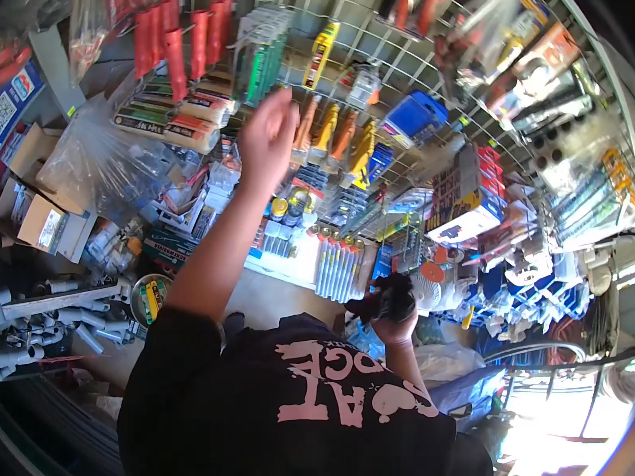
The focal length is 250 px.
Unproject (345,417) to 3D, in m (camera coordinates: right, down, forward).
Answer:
(0.034, 0.196, 0.213)

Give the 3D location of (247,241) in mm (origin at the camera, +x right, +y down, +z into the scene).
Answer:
(-105, 5, 357)

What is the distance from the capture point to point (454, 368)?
118.8 centimetres

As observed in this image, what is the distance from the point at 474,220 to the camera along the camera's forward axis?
472 millimetres

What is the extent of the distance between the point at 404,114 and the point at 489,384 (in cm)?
172.5

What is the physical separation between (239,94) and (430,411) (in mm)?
619

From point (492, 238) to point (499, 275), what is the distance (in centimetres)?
64.1

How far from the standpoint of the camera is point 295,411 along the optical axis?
201 mm

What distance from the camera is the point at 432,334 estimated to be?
1536mm

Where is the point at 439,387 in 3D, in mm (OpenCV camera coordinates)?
(786, 942, 1191)

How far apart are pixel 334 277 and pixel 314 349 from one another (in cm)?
85.9

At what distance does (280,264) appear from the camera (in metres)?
1.201

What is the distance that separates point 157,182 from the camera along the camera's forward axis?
1.932 ft

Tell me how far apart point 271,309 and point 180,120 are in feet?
4.284

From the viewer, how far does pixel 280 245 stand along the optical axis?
1153mm

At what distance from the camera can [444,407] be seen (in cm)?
107.3

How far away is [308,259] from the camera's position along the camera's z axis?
119.1cm
